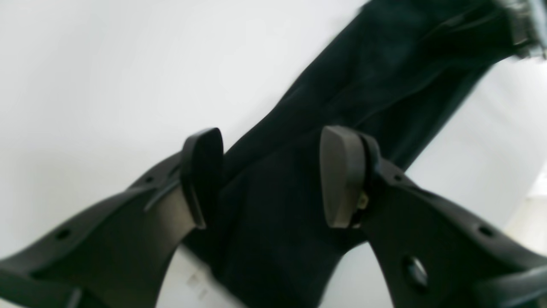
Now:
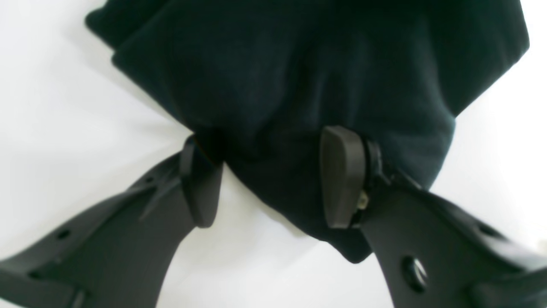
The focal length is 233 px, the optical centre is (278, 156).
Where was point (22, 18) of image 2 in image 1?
[155, 119]
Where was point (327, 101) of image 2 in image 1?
[280, 128]
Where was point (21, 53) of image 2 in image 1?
[155, 132]
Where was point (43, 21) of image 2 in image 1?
[161, 118]
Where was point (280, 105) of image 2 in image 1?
[257, 134]
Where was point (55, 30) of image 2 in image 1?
[166, 121]
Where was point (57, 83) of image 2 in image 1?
[167, 141]
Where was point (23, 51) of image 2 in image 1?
[156, 131]
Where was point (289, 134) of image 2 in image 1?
[262, 147]
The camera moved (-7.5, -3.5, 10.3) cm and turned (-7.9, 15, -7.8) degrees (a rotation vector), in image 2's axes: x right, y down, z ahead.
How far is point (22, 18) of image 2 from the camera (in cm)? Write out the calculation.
In image 1: (155, 119)
Lens distortion: too large to triangulate
Depth by eye ~ 9.0 cm
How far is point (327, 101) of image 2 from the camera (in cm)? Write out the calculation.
In image 1: (280, 128)
Lens distortion: small
Corrected for the turn = (280, 128) rotated by (7.9, -15, 7.8) degrees = (223, 89)
Shift in x = 223 - 327 = -104 px
Pixels from centre = 223 - 278 = -55 px
Depth = (focal length * move right - pixels from centre * move ahead) / shift = (233 * (-7.5) - (-55) * 10.3) / (-104) = (-1747.5 - (-566.5)) / (-104) = -1181 / (-104) = 11.4 cm
